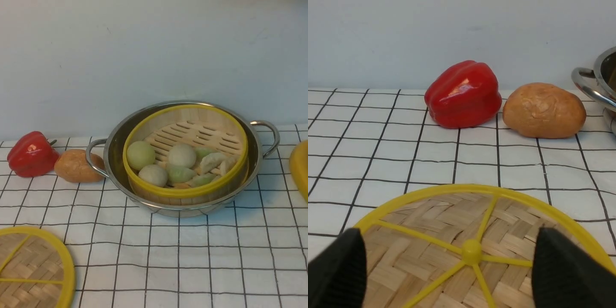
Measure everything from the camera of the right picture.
the lid at pixel column 432, row 222 depth (from camera): 33.7 cm
farther from lens, the point at column 478, row 146 or the point at column 403, row 184: the point at column 478, row 146
the point at column 581, row 74 observed depth: 45.5 cm
